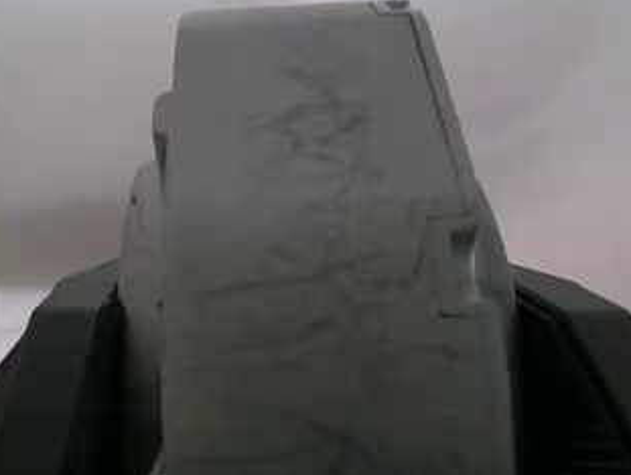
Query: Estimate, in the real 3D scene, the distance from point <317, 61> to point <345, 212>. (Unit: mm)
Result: roughly 24mm
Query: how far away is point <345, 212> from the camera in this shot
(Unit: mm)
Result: roughly 81mm
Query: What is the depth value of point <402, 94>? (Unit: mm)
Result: roughly 93mm
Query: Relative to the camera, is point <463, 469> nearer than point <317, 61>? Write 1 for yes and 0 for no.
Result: 1
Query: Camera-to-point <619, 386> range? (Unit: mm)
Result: roughly 75mm
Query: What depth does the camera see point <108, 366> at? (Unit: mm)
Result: roughly 78mm
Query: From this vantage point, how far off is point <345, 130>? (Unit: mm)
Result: roughly 88mm
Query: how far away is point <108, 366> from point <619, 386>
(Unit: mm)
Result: roughly 48mm
